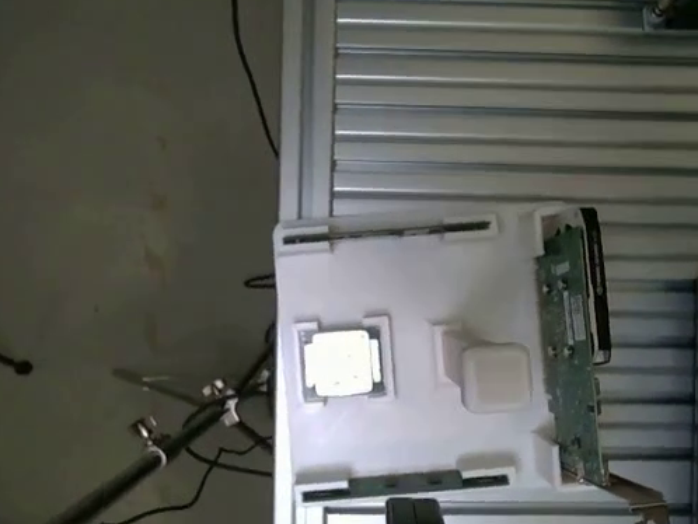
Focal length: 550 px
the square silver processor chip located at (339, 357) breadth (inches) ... 2
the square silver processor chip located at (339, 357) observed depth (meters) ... 0.36
